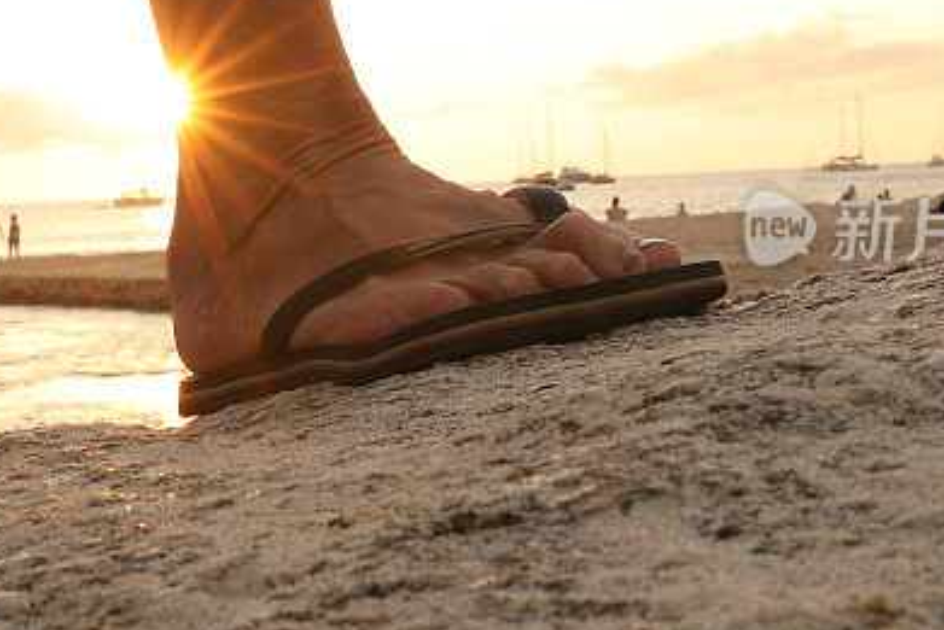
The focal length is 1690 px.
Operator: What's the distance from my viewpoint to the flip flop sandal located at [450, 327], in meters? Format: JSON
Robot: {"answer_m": 0.78}
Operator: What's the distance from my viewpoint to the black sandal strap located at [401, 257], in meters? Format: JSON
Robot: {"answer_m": 0.81}
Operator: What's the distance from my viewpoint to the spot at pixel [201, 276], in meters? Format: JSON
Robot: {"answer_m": 0.88}
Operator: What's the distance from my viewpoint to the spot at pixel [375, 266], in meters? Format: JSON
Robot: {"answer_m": 0.81}
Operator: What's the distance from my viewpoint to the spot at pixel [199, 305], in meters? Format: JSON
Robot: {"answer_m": 0.87}
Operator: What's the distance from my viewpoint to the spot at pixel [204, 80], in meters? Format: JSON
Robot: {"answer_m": 0.88}
